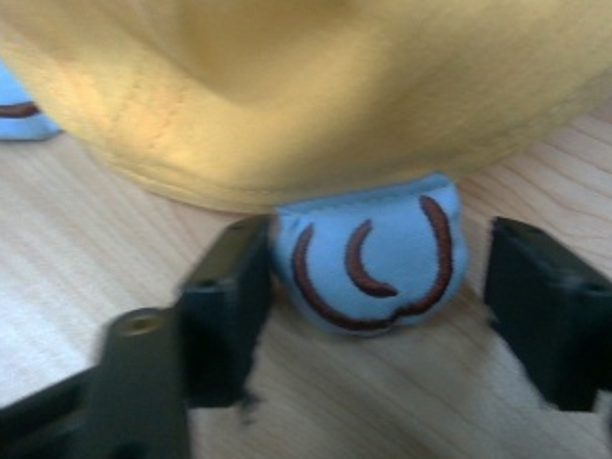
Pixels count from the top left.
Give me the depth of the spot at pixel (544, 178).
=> The spot at pixel (544, 178) sits about 12.2 centimetres away.
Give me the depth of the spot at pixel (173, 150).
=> The spot at pixel (173, 150) sits about 9.8 centimetres away.
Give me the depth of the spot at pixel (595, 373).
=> The spot at pixel (595, 373) sits about 6.5 centimetres away.
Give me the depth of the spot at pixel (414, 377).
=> The spot at pixel (414, 377) sits about 9.9 centimetres away.
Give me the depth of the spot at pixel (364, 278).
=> The spot at pixel (364, 278) sits about 9.3 centimetres away.
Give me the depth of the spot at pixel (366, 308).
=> The spot at pixel (366, 308) sits about 9.4 centimetres away.
